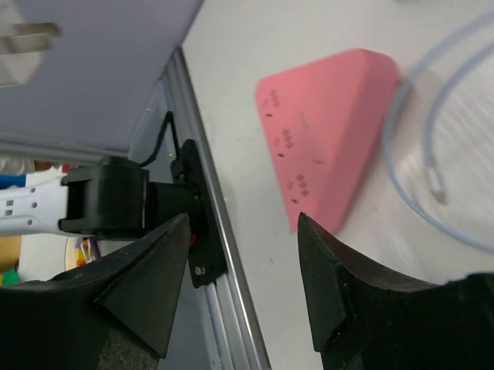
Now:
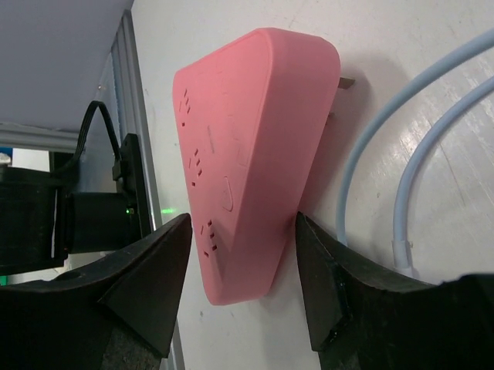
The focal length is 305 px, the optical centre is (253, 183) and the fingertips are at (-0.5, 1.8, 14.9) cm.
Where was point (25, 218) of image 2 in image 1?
[126, 193]
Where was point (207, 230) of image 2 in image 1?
[297, 183]
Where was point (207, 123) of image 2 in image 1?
[298, 110]
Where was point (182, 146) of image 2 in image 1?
[267, 130]
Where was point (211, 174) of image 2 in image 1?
[304, 143]
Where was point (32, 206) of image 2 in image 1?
[131, 183]
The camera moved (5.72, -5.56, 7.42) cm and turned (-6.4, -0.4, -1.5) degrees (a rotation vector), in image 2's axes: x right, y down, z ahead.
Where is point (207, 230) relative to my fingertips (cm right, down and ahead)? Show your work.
Same point in image 1: (297, 183)
Lens distortion: small
With the camera's turn undone = (297, 183) rotated by (6.4, 0.4, 1.5) degrees = (300, 150)
Disparity in x = 300 - 207 = 93 px
Pixels from centre = 300 - 253 = 47 px
Depth = (focal length * move right - pixels from centre * move ahead) / disparity = (305 * 5.72 - 47 * 7.42) / 93 = (1744.6 - 348.74) / 93 = 1395.86 / 93 = 15.0 cm
Right of the camera = (x - centre x) * depth / focal length = (207 - 253) * 15.0 / 305 = -2.3 cm
Down from the camera = (y - centre y) * depth / focal length = (230 - 183) * 15.0 / 305 = 2.3 cm
Offset = (right, down, depth) - fingertips = (-2.3, 2.3, 15.0) - (-0.5, 1.8, 14.9) = (-1.8, 0.5, 0.1) cm
Between the fingers? yes
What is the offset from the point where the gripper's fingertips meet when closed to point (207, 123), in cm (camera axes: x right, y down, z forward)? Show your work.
Same point in image 1: (298, 110)
Lens distortion: small
With the camera's turn undone = (298, 110) rotated by (6.4, 0.4, 1.5) degrees = (304, 74)
Disparity in x = 304 - 207 = 97 px
Pixels from centre = 304 - 253 = 51 px
Depth = (focal length * move right - pixels from centre * move ahead) / disparity = (305 * 5.72 - 51 * 7.42) / 97 = (1744.6 - 378.42) / 97 = 1366.18 / 97 = 14.1 cm
Right of the camera = (x - centre x) * depth / focal length = (207 - 253) * 14.1 / 305 = -2.1 cm
Down from the camera = (y - centre y) * depth / focal length = (123 - 183) * 14.1 / 305 = -2.8 cm
Offset = (right, down, depth) - fingertips = (-2.1, -2.8, 14.1) - (-0.5, 1.8, 14.9) = (-1.6, -4.6, -0.8) cm
Between the fingers? no
